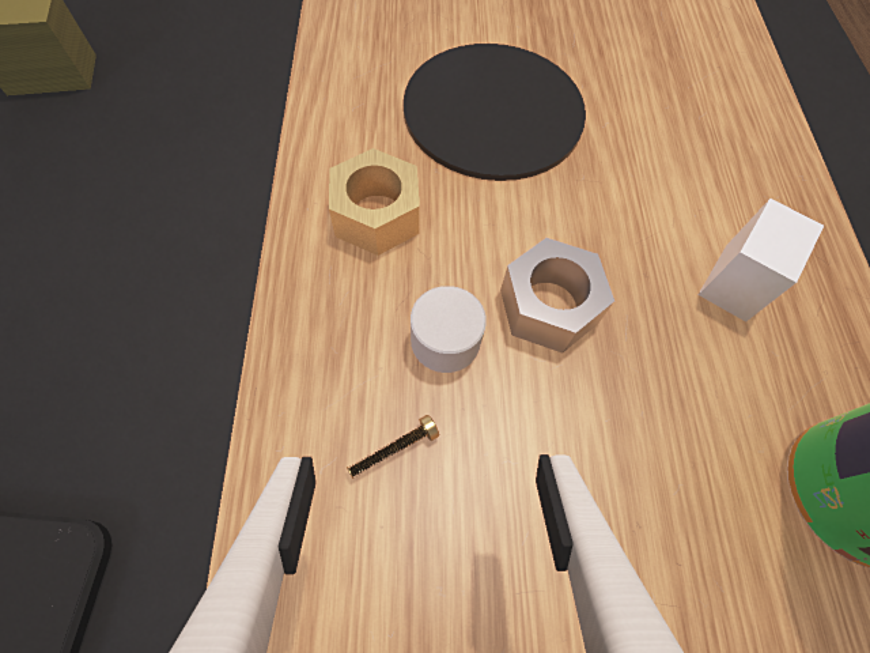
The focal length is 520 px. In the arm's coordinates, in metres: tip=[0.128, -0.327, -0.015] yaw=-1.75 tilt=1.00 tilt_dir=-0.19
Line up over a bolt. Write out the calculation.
Bolt: pixel (397, 445)
Spot straight below the gripper: (422, 501)
Gap right in the image ≈ -0.009 m
Gap up in the image ≈ 0.019 m
Image right, in the arm's axes = (cos(yaw), sin(yaw)) = (cos(-1.75), sin(-1.75)) = (-0.178, -0.984)
Image up, in the arm's axes = (-sin(yaw), cos(yaw)) = (0.984, -0.178)
Move = gap right × image right + gap up × image up = -0.009 × (-0.178, -0.984) + 0.019 × (0.984, -0.178) = (0.020, 0.005) m
Target = tip + move = (0.128, -0.327) + (0.020, 0.005) = (0.148, -0.322) m
Length of the move = √(0.020² + 0.005²) = 0.021 m
Already lined up (within 0.02 m)? 0.021 ≥ 0.02, so no
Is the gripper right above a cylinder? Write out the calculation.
Cylinder: pixel (447, 328)
Spot straight below the gripper: (422, 501)
Gap right in the image ≈ 0.010 m
Gap up in the image ≈ 0.060 m
Image right, in the arm's axes = (cos(yaw), sin(yaw)) = (cos(-1.75), sin(-1.75)) = (-0.178, -0.984)
Image up, in the arm's axes = (-sin(yaw), cos(yaw)) = (0.984, -0.178)
Move = gap right × image right + gap up × image up = 0.010 × (-0.178, -0.984) + 0.060 × (0.984, -0.178) = (0.057, -0.021) m
Target = tip + move = (0.128, -0.327) + (0.057, -0.021) = (0.185, -0.348) m
Length of the move = √(0.057² + (-0.021)²) = 0.061 m
Lined up (within 0.02 m)? 0.061 ≥ 0.02, so no
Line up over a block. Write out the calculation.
Block: pixel (761, 260)
Spot straight below the gripper: (422, 501)
Gap right in the image ≈ 0.130 m
Gap up in the image ≈ 0.085 m
Image right, in the arm's axes = (cos(yaw), sin(yaw)) = (cos(-1.75), sin(-1.75)) = (-0.178, -0.984)
Image up, in the arm's axes = (-sin(yaw), cos(yaw)) = (0.984, -0.178)
Move = gap right × image right + gap up × image up = 0.130 × (-0.178, -0.984) + 0.085 × (0.984, -0.178) = (0.061, -0.143) m
Target = tip + move = (0.128, -0.327) + (0.061, -0.143) = (0.189, -0.470) m
Length of the move = √(0.061² + (-0.143)²) = 0.155 m
Already lined up (within 0.02 m)? 0.155 ≥ 0.02, so no
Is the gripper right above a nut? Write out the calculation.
Nut: pixel (563, 274)
Spot straight below the gripper: (422, 501)
Gap right in the image ≈ 0.060 m
Gap up in the image ≈ 0.092 m
Image right, in the arm's axes = (cos(yaw), sin(yaw)) = (cos(-1.75), sin(-1.75)) = (-0.178, -0.984)
Image up, in the arm's axes = (-sin(yaw), cos(yaw)) = (0.984, -0.178)
Move = gap right × image right + gap up × image up = 0.060 × (-0.178, -0.984) + 0.092 × (0.984, -0.178) = (0.080, -0.075) m
Target = tip + move = (0.128, -0.327) + (0.080, -0.075) = (0.208, -0.402) m
Length of the move = √(0.080² + (-0.075)²) = 0.110 m
Lined up (within 0.02 m)? 0.110 ≥ 0.02, so no
